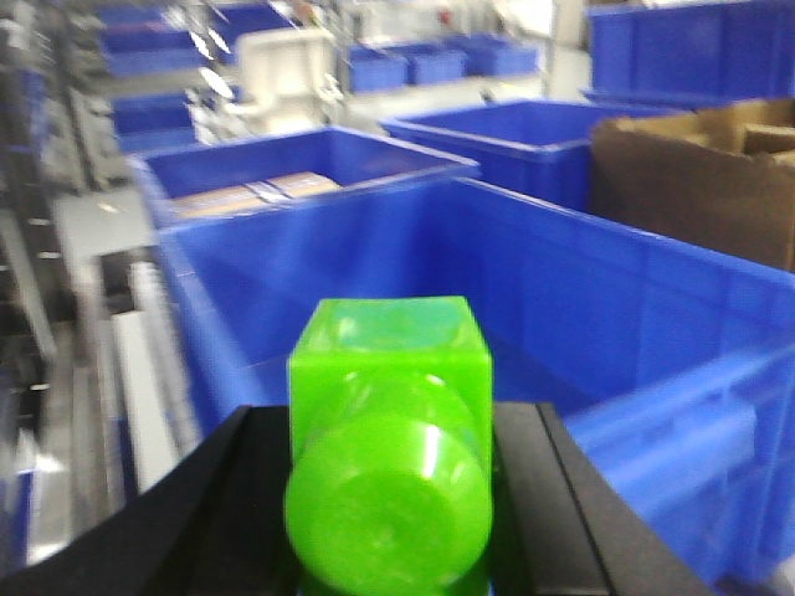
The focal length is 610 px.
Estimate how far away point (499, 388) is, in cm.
54.9
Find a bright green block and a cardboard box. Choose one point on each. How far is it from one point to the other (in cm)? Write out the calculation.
Bright green block: at (388, 505), depth ≈ 7.8 cm
Cardboard box: at (704, 179), depth ≈ 61.8 cm
Difference in the image plane ≈ 34.2 cm
Depth difference = 61.8 − 7.8 = 54.0 cm
Total distance = √(difference in the image plane² + depth difference²) = √(34.2² + 54.0²) = 63.9 cm
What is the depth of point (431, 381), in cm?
8.9
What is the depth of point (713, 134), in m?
0.811
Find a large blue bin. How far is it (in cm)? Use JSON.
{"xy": [655, 338], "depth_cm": 45.1}
